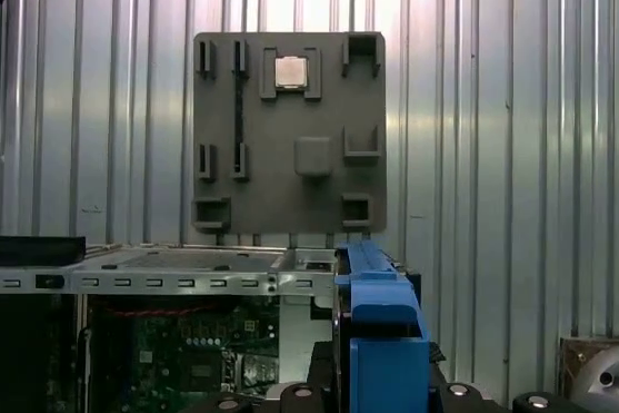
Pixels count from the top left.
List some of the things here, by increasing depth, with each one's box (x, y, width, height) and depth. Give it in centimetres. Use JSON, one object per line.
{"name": "silver CPU chip", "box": [274, 57, 34, 32], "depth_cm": 46.7}
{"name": "gray plastic tray", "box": [193, 33, 194, 201], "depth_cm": 47.8}

